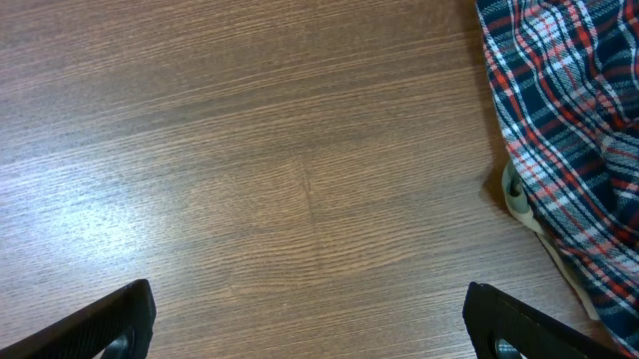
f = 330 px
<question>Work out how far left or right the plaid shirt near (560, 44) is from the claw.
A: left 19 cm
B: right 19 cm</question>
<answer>B</answer>
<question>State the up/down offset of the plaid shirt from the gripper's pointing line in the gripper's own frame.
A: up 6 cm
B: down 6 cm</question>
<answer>A</answer>
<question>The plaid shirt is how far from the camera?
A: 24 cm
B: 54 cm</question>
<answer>A</answer>
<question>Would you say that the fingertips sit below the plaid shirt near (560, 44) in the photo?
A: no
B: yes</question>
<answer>B</answer>
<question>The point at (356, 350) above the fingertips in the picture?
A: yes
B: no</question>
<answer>B</answer>
